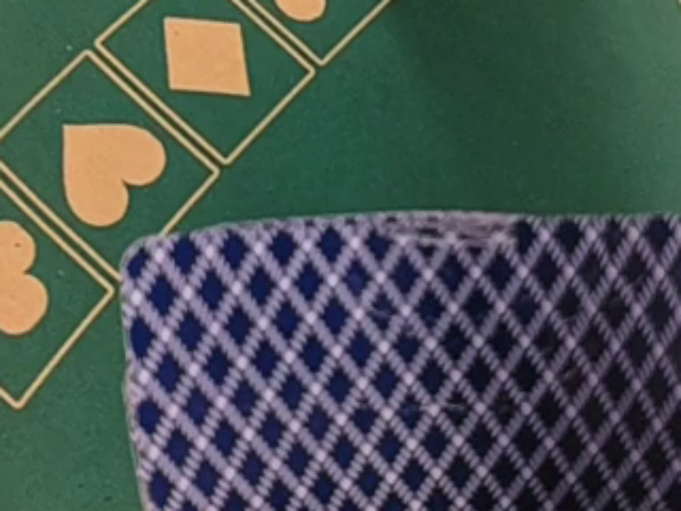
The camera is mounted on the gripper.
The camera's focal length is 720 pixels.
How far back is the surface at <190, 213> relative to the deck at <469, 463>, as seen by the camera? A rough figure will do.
14 centimetres
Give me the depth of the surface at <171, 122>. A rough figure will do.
20 centimetres
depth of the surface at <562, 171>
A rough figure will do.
24 centimetres
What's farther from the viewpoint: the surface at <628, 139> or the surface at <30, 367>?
the surface at <628, 139>
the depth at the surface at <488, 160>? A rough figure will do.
23 centimetres
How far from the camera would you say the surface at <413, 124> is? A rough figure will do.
23 centimetres
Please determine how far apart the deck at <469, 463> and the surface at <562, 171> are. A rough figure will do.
20 centimetres
